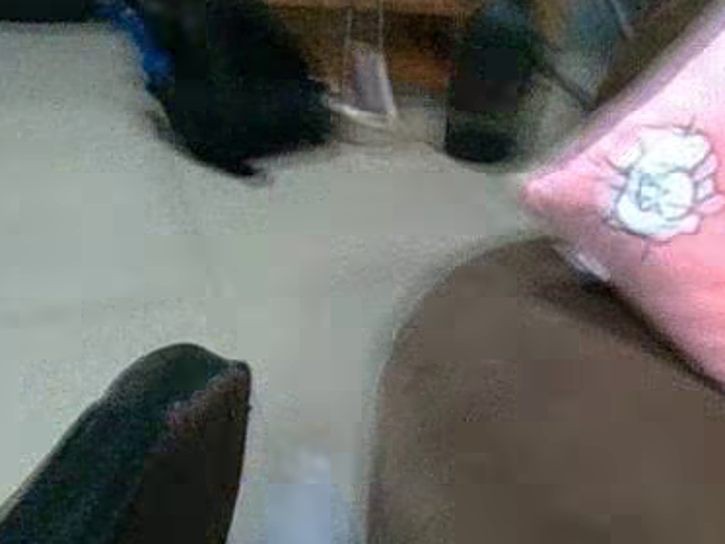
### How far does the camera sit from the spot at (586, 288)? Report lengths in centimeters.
68.4 cm

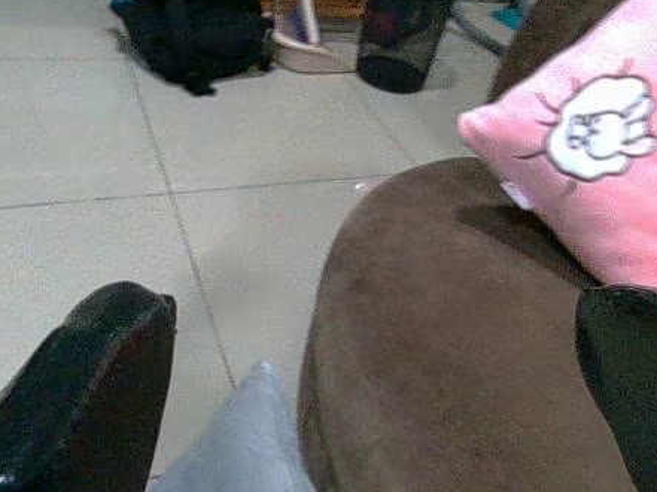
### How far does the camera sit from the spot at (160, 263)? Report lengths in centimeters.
102.0 cm

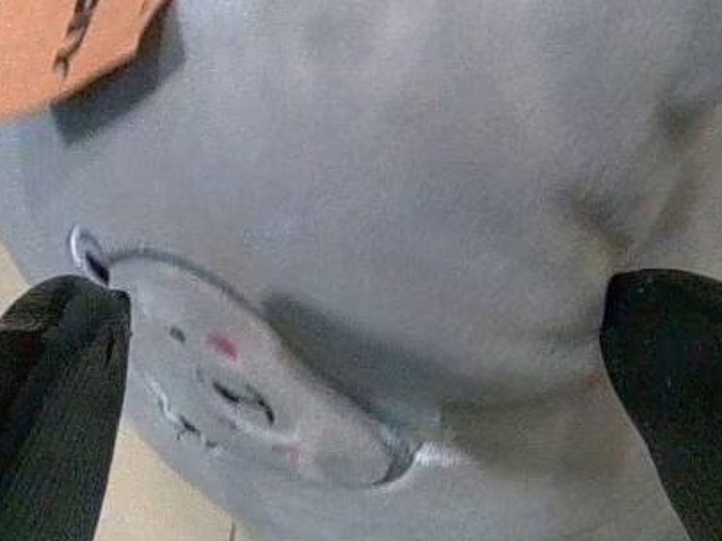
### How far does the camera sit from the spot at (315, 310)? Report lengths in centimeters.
12.4 cm

